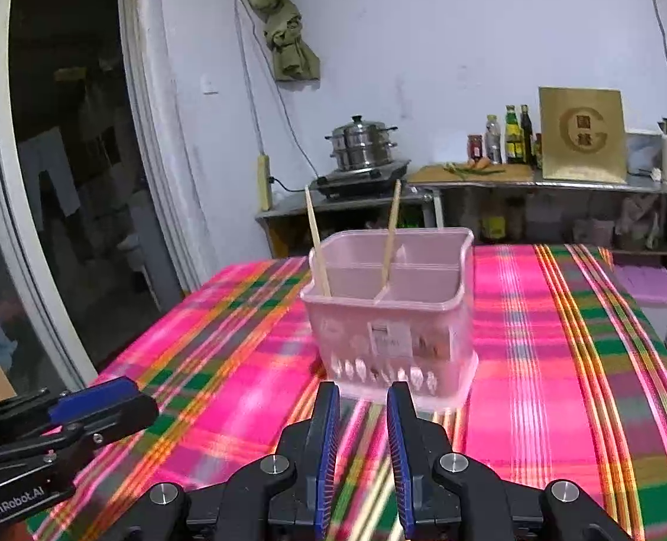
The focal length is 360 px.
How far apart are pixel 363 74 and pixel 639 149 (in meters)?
1.23

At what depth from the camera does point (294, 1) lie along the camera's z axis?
4.843 ft

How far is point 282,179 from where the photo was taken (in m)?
1.62

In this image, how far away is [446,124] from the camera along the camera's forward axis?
4.814ft

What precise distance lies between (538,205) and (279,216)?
1066 millimetres

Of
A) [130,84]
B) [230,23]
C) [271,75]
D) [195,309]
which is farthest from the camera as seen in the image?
[271,75]

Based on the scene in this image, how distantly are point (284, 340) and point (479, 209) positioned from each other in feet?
3.99

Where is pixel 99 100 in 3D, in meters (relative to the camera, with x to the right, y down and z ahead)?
(-1.949, -1.450, 2.318)

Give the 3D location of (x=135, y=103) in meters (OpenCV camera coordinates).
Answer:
(-0.774, -0.664, 1.159)

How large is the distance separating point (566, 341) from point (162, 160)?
4.302 ft

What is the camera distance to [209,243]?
1.32 meters

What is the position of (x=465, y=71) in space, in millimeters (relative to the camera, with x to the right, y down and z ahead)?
(545, -877, 1331)

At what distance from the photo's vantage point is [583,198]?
121.7 centimetres

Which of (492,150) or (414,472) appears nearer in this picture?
(414,472)

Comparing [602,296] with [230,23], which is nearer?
[602,296]

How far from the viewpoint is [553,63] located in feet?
3.73

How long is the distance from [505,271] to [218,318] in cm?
47.2

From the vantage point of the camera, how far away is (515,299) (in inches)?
17.50

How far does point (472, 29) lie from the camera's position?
1.24 meters

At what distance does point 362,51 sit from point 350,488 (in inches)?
67.97

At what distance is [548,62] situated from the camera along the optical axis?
1.15 m

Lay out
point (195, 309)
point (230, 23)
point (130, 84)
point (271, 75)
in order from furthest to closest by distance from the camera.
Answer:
point (271, 75)
point (230, 23)
point (130, 84)
point (195, 309)

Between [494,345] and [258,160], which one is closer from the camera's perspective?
[494,345]
